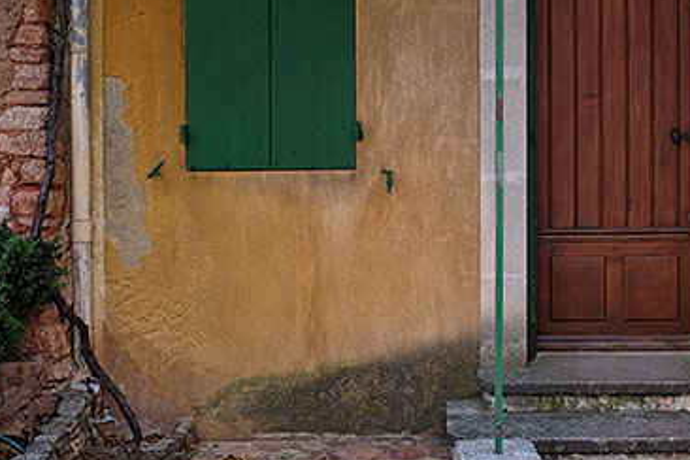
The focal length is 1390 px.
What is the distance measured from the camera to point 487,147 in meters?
6.55

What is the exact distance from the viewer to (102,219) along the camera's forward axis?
6.68 m

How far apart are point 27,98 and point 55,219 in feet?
1.93

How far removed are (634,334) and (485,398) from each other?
0.87 metres

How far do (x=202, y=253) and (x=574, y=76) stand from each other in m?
1.99

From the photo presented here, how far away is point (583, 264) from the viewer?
6848mm

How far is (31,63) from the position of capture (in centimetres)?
659

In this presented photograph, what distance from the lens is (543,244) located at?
6824mm

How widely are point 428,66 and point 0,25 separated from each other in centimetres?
206

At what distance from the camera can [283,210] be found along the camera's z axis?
664 centimetres

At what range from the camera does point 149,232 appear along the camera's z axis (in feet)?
21.9

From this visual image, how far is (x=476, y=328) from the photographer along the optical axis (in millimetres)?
6631

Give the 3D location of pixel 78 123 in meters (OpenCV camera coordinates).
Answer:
(-1.27, -0.51, 6.59)

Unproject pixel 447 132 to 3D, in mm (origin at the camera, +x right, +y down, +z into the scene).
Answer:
(488, -461, 6584)

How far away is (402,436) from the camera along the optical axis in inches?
264

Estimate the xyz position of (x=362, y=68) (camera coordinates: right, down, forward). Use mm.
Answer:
(85, -764, 6559)

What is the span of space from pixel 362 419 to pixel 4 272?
72.8 inches

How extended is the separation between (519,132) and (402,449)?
1580 millimetres
